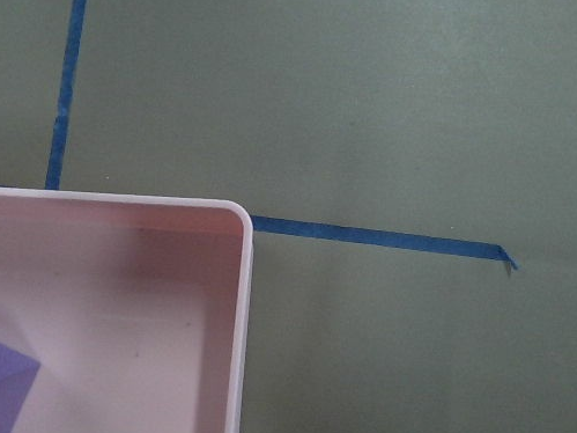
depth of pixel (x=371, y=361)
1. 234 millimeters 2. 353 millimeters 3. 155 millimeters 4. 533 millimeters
2. 353 millimeters
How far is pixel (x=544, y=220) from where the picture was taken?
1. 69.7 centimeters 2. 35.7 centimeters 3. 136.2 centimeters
2. 35.7 centimeters
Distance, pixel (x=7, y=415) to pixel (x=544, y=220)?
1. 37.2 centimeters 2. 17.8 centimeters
1. 37.2 centimeters
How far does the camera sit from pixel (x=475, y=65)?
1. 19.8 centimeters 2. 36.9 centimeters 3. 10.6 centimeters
2. 36.9 centimeters
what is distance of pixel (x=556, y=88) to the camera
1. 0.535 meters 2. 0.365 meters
2. 0.365 meters
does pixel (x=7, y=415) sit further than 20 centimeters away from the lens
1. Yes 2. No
1. Yes
